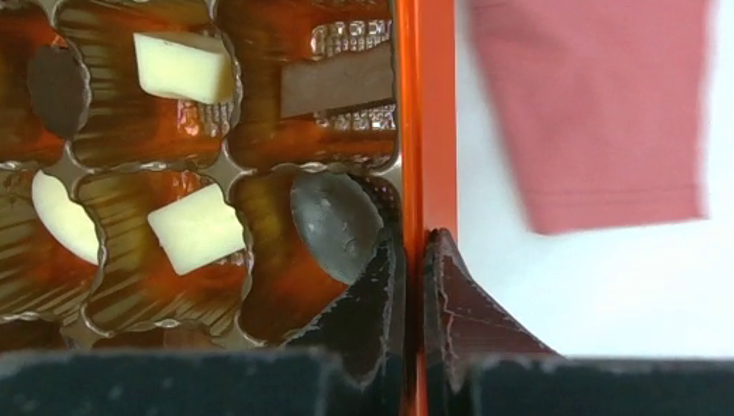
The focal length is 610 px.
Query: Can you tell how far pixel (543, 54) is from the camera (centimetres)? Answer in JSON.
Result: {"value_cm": 28.2}
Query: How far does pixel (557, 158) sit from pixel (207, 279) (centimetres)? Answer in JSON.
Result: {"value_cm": 19.1}
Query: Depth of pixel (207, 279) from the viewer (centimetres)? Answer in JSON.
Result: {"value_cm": 19.0}
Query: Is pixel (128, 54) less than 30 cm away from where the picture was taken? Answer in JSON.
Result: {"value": true}
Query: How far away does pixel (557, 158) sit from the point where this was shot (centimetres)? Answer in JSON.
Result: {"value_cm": 30.4}
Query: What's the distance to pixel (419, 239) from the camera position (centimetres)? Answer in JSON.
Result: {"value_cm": 12.4}
